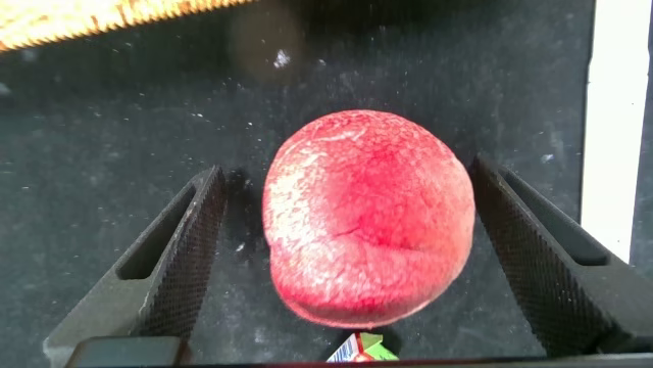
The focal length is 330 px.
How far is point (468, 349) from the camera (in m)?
0.17
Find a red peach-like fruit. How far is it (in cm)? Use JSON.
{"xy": [368, 214], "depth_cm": 7.7}
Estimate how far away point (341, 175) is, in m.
0.08
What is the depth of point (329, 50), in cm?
12.8
